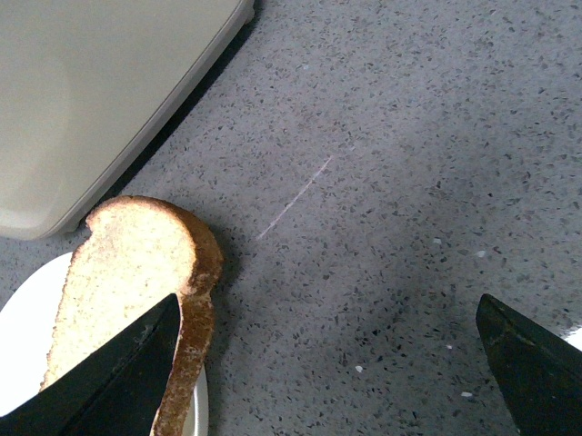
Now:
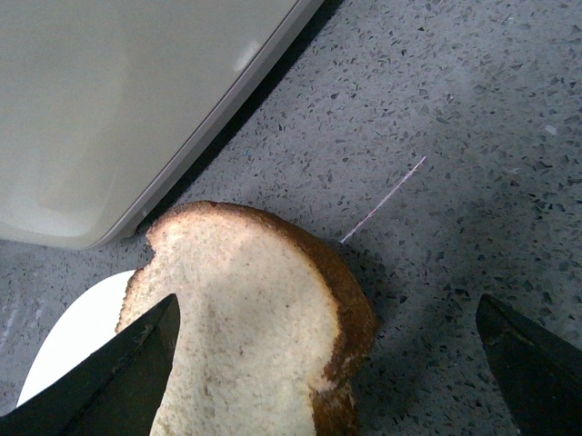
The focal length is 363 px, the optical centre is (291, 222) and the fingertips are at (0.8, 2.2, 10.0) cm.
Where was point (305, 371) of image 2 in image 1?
[179, 286]
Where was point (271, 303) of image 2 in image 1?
[163, 252]
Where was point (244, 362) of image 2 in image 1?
[148, 290]
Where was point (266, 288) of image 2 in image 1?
[161, 244]
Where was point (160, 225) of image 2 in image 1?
[96, 213]
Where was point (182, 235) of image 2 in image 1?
[111, 218]
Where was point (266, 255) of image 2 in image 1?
[161, 225]
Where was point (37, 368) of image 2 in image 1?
out of view
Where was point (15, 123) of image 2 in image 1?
out of view
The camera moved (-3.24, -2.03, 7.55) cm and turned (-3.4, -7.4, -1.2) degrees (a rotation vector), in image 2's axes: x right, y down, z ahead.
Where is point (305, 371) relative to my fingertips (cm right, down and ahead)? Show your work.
Same point in image 1: (179, 286)
Lens distortion: small
Without the rotation = (179, 286) rotated by (3.4, 7.4, 1.2) degrees = (228, 261)
Disparity in y = 261 - 371 = -110 px
Pixels from centre = 261 - 222 = 39 px
Depth = (focal length · move down - pixels from centre · move ahead) / disparity = (363 · (-2.03) - 39 · 7.55) / (-110) = (-736.89 - 294.45) / (-110) = -1031.34 / (-110) = 9.4 cm
Right of the camera = (x - centre x) · depth / focal length = (305 - 291) · 9.4 / 363 = 0.4 cm
Down from the camera = (y - centre y) · depth / focal length = (371 - 222) · 9.4 / 363 = 3.9 cm
From the fingertips = (right, down, depth) - fingertips = (0.4, 3.9, 9.4) - (0.8, 2.2, 10.0) = (-0.4, 1.7, -0.6) cm
Between the fingers? maybe
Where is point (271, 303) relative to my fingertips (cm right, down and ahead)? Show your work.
Same point in image 1: (163, 252)
Lens distortion: small
Without the rotation = (163, 252) rotated by (3.4, 7.4, 1.2) degrees = (214, 228)
Disparity in y = 228 - 303 = -75 px
Pixels from centre = 228 - 222 = 6 px
Depth = (focal length · move down - pixels from centre · move ahead) / disparity = (363 · (-2.03) - 6 · 7.55) / (-75) = (-736.89 - 45.3) / (-75) = -782.19 / (-75) = 10.4 cm
Right of the camera = (x - centre x) · depth / focal length = (271 - 291) · 10.4 / 363 = -0.6 cm
Down from the camera = (y - centre y) · depth / focal length = (303 - 222) · 10.4 / 363 = 2.3 cm
From the fingertips = (right, down, depth) - fingertips = (-0.6, 2.3, 10.4) - (0.8, 2.2, 10.0) = (-1.4, 0.1, 0.4) cm
Between the fingers? yes
